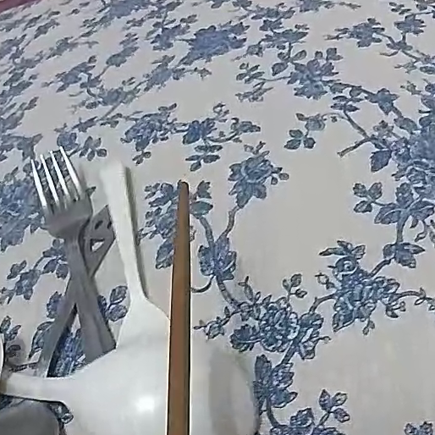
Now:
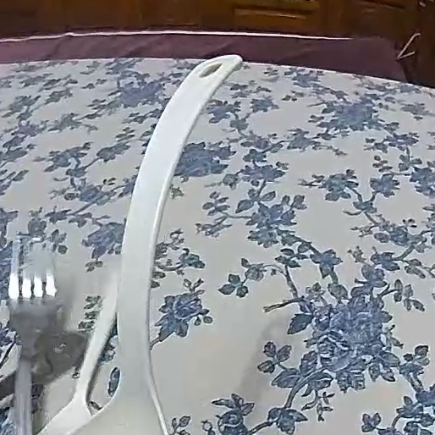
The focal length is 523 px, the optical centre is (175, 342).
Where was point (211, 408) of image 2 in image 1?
[320, 260]
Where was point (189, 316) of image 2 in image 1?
[262, 177]
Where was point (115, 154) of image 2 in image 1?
[125, 57]
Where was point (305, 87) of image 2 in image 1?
out of view
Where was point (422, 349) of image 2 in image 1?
out of view
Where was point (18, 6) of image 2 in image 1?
out of view
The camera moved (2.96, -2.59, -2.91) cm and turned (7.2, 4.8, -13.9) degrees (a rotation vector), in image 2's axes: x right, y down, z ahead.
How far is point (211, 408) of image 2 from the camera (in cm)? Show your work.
In image 1: (320, 260)
Lens distortion: too large to triangulate
Depth ≈ 25.0 cm
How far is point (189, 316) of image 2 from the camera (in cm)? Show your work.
In image 1: (262, 177)
Lens distortion: too large to triangulate
Depth ≈ 29.2 cm
